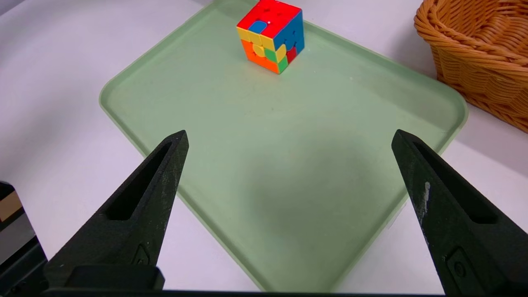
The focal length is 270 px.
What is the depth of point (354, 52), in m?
0.328
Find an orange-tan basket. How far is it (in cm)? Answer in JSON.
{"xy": [474, 53], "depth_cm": 19.9}
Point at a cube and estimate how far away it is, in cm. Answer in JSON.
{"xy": [270, 35], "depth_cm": 28.9}
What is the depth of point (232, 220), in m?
0.259
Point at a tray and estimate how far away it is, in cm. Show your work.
Position in the image: (206, 116)
Edge pixels: (192, 211), (372, 51)
Apparent size = √((372 - 192)² + (211 - 51)²) = 241 px
True size ≈ 27.3 cm
Distance = focal length × true size / apparent size = 270 × 27.3 / 241 = 30.6 cm
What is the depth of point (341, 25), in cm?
36.1
